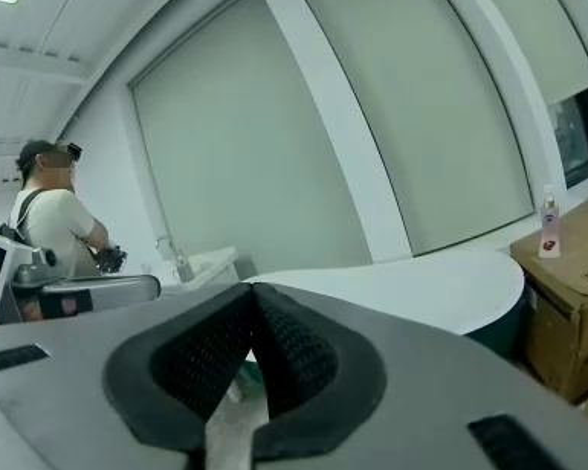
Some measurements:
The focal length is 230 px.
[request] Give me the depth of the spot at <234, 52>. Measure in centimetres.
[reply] 130.4 cm
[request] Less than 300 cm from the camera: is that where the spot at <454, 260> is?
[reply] yes
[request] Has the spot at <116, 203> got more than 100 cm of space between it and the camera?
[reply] yes
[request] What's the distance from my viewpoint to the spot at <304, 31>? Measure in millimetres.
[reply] 1005 mm
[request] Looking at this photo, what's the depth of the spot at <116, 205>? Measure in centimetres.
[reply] 194.4 cm
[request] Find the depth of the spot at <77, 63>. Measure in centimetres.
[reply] 124.9 cm
